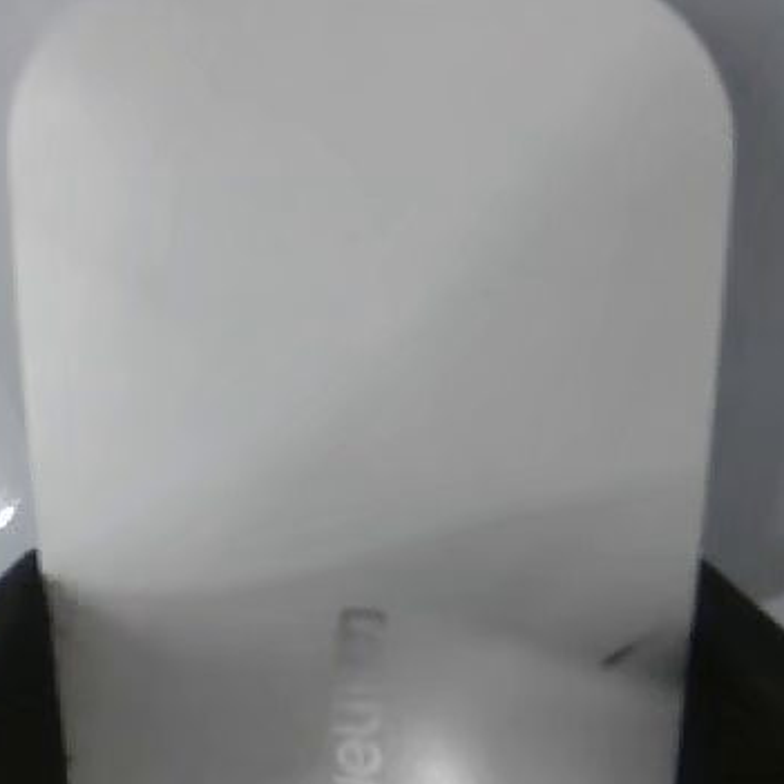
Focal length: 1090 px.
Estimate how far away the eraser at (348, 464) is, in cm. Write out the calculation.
Actual span ≈ 6.2 cm
Opposite edges: (32, 464), (709, 464)
Span in pixels = 709 - 32 = 677 px
Distance = focal length · actual span / span in pixels = 1090 · 6.2 / 677 = 10.0 cm
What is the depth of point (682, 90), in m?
0.089
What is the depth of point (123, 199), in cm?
9.6
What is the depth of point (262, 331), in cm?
9.8
